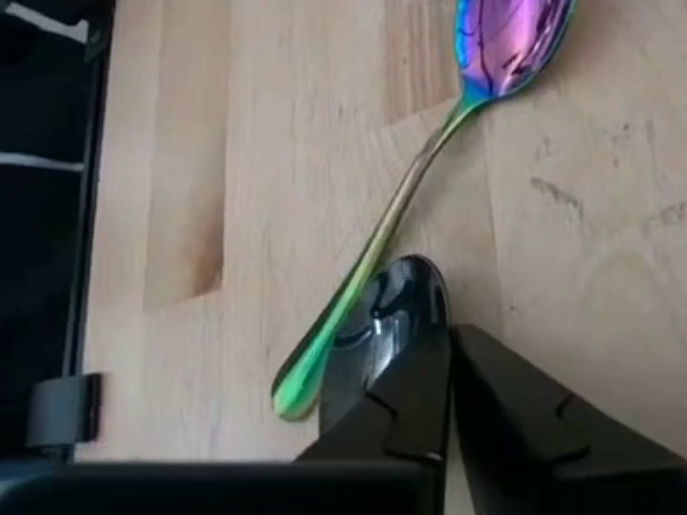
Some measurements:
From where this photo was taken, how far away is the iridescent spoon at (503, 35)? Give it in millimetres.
Roughly 111 millimetres.
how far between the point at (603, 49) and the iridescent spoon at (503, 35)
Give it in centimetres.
Around 2.0 centimetres.
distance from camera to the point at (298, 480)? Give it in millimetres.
Roughly 35 millimetres.
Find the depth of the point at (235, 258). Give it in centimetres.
That's 17.7 centimetres.
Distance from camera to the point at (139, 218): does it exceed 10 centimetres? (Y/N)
Y
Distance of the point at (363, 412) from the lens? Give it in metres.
Close to 0.069 metres.
